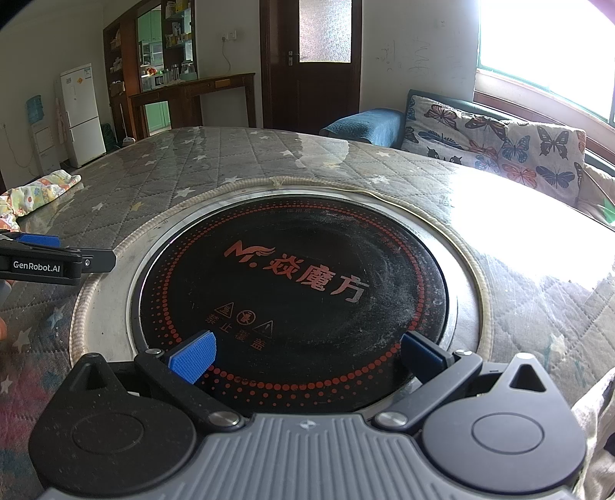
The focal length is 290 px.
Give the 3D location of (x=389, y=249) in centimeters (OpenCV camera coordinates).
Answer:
(6.6, -1.3, 22.7)

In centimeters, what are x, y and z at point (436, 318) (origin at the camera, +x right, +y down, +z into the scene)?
(8.3, 3.4, 17.1)

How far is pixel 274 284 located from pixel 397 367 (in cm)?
9.8

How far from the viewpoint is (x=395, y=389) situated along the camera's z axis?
135 mm

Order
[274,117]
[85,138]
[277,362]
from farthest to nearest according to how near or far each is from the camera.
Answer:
[85,138]
[274,117]
[277,362]

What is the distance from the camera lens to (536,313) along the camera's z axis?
0.533 feet

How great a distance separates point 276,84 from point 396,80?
1063 mm

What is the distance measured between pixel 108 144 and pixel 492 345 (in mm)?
4953

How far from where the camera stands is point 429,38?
126.0cm

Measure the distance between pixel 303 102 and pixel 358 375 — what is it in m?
2.447

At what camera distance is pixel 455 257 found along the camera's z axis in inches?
8.65

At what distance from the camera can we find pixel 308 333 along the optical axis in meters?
0.165

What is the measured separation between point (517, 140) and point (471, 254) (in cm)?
151.1

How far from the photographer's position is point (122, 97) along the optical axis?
3.058 metres

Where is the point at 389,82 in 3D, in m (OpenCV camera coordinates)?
(0.536, -1.217, 1.562)

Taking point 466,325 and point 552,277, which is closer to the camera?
point 466,325

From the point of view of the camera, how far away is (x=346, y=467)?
1.64 inches

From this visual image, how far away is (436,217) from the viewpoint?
26.6cm

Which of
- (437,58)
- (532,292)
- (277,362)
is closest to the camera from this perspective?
(277,362)

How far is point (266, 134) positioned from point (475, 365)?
1.753 ft

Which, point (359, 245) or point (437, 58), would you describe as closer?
point (359, 245)

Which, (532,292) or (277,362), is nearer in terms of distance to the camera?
(277,362)

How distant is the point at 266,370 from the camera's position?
0.145m
